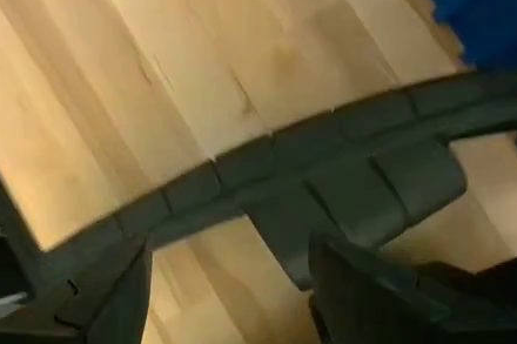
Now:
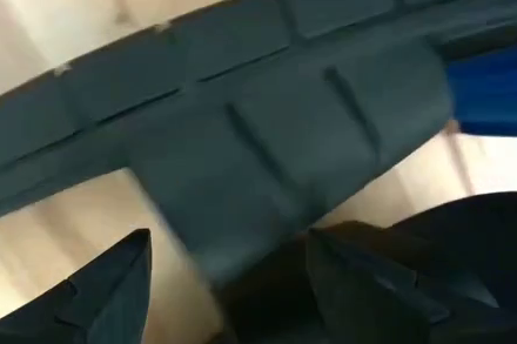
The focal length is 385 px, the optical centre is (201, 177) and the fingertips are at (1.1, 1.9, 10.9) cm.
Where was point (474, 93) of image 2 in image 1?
out of view
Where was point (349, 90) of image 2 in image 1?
[383, 171]
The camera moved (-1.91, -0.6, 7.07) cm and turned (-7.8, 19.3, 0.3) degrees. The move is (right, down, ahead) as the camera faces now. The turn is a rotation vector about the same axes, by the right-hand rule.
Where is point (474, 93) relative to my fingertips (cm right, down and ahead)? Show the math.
In image 1: out of view, so can't triangulate
Depth by eye ≈ 19.6 cm
Right of the camera ≈ 14.1 cm
Down from the camera ≈ -4.4 cm
From the fingertips = (right, down, depth) - fingertips = (14.1, -4.4, 19.6) - (1.1, 1.9, 10.9) = (13.0, -6.3, 8.7) cm
Would closing now pinch that exact spot? no
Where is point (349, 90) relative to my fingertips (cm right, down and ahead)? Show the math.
In image 1: (383, 171)
Lens distortion: small
Without the rotation = (383, 171) rotated by (7.8, -19.3, -0.3) degrees = (242, 120)
Parallax in x = 242 - 349 = -107 px
Pixels from centre = 242 - 201 = 41 px
Depth = (focal length * move right - pixels from centre * move ahead) / parallax = (385 * (-1.91) - 41 * 7.07) / (-107) = (-735.35 - 289.87) / (-107) = -1025.22 / (-107) = 9.6 cm
Right of the camera = (x - centre x) * depth / focal length = (349 - 201) * 9.6 / 385 = 3.7 cm
Down from the camera = (y - centre y) * depth / focal length = (90 - 177) * 9.6 / 385 = -2.2 cm
From the fingertips = (right, down, depth) - fingertips = (3.7, -2.2, 9.6) - (1.1, 1.9, 10.9) = (2.6, -4.1, -1.3) cm
Would closing now pinch that exact spot? no
